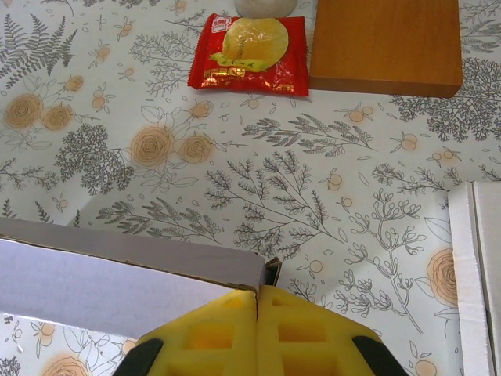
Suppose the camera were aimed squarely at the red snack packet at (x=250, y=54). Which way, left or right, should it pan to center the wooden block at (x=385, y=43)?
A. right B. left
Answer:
A. right
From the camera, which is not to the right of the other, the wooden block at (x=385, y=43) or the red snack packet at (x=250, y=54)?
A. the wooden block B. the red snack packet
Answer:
B. the red snack packet
